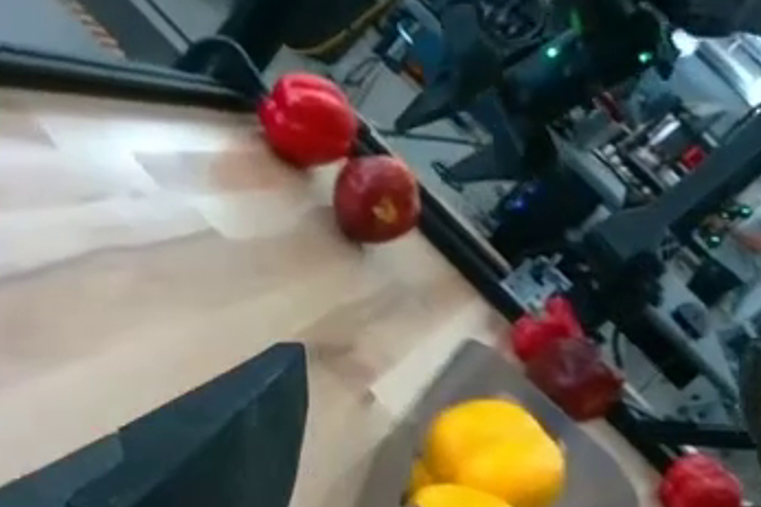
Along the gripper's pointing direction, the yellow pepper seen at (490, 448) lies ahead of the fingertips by 8 inches.
